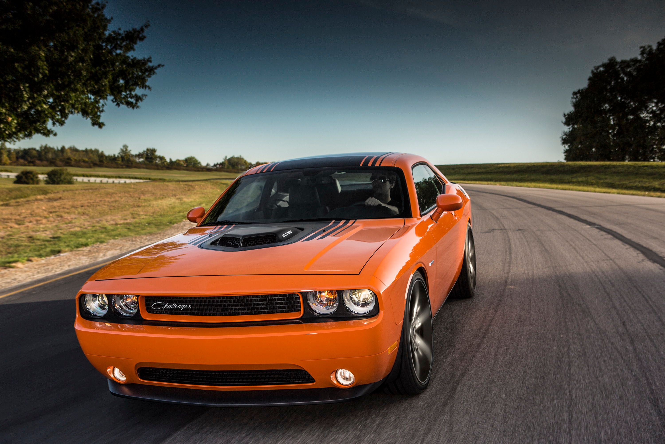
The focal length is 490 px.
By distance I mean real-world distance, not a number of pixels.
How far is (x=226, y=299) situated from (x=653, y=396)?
2.46 meters

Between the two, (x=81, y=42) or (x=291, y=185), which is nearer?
(x=291, y=185)

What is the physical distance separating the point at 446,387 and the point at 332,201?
1.66 m

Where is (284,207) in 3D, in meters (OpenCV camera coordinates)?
(-0.39, -0.11, 3.97)

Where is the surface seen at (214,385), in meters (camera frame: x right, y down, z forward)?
(-0.61, 0.85, 2.52)

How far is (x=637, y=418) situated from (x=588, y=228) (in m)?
8.73

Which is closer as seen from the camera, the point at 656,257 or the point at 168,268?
the point at 168,268

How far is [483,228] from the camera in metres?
10.6

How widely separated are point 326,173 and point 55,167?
6971 centimetres

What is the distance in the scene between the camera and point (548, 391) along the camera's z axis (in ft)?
9.52

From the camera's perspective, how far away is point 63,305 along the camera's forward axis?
18.4 feet

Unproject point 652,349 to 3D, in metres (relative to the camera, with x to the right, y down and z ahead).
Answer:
(2.31, 0.92, 3.51)

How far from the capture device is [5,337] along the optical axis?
4.46 meters

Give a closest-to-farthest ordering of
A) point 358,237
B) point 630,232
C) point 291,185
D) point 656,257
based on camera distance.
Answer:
point 358,237 → point 291,185 → point 656,257 → point 630,232

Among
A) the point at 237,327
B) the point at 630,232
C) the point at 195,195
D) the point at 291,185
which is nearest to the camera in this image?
the point at 237,327

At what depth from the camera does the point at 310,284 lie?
7.88 ft

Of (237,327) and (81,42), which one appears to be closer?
(237,327)

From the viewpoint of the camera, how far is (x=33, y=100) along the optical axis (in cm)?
1288

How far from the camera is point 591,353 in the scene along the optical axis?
3.49 metres

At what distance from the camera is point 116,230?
14.1m

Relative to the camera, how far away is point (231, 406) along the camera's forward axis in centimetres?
242

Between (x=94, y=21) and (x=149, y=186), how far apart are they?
19.7 metres

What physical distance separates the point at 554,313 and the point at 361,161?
2285 millimetres
